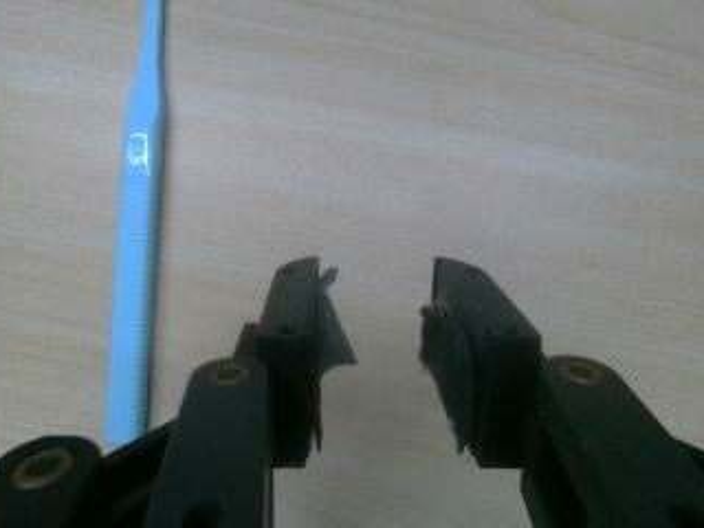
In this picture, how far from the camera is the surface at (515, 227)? 15.9 centimeters.
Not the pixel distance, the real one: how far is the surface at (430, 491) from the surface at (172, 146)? 14.4 centimeters.
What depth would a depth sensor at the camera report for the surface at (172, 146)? 16.3 centimeters.
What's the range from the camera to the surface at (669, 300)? 15.7 centimeters.
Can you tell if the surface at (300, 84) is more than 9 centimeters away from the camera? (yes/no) Yes.
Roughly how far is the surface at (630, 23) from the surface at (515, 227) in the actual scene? 7.7 centimeters.
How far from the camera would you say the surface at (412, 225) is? 16.0 centimeters.
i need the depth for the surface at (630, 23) 16.0 centimeters.
